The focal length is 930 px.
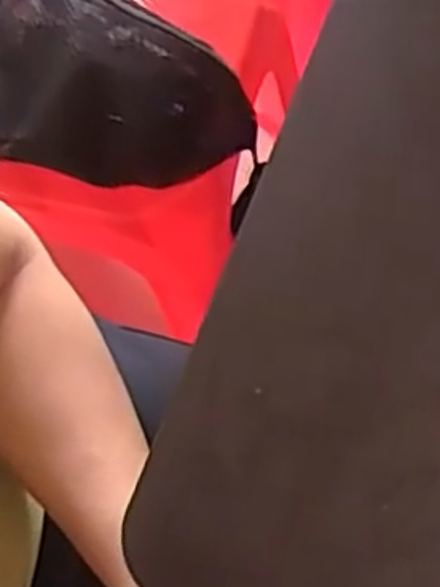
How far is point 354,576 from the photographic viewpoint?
1.105ft

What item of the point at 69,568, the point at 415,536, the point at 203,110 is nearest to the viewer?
the point at 415,536

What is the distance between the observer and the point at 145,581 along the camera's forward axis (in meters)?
0.347

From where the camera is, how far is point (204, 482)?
353 millimetres

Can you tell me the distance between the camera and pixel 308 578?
339mm

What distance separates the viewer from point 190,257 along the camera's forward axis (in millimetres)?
744

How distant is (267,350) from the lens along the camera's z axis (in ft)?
1.207

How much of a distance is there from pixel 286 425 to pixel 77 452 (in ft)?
0.370

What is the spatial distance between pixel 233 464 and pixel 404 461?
6.6cm

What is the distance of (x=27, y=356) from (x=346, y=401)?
0.510 ft

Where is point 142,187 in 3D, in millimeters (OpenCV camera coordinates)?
(-57, -79, 720)

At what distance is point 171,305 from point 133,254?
2.02 inches

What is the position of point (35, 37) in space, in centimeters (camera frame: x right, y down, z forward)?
(-12.9, -18.1, 69.6)

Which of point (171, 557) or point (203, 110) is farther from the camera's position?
point (203, 110)

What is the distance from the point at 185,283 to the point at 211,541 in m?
0.414

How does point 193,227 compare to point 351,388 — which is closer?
point 351,388

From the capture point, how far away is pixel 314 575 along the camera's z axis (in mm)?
339

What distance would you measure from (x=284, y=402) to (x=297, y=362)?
17 mm

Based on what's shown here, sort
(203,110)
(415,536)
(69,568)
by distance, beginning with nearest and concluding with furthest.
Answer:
(415,536) < (69,568) < (203,110)

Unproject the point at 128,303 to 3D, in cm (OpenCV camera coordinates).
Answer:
(-7.1, 0.9, 74.2)

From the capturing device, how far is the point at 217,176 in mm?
728

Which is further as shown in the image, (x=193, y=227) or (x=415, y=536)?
(x=193, y=227)

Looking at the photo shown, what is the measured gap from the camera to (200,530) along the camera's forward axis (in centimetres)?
34.8
